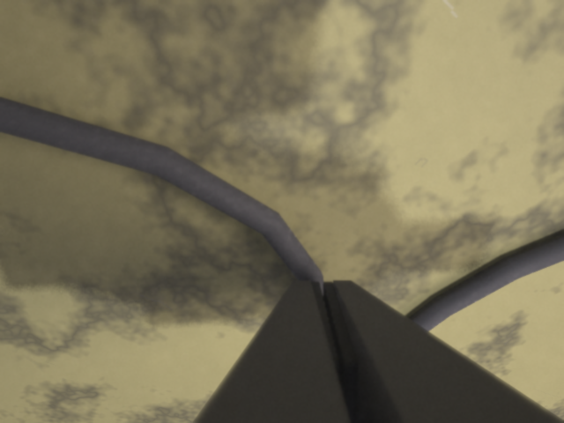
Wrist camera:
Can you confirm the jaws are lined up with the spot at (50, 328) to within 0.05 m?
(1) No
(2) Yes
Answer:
1
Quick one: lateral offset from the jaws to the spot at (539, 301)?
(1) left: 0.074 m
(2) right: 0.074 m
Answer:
2
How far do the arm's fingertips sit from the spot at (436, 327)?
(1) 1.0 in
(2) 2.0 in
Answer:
2
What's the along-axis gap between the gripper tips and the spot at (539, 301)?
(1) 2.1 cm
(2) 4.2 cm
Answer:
1
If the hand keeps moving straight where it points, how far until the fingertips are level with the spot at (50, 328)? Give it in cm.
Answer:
1.2 cm
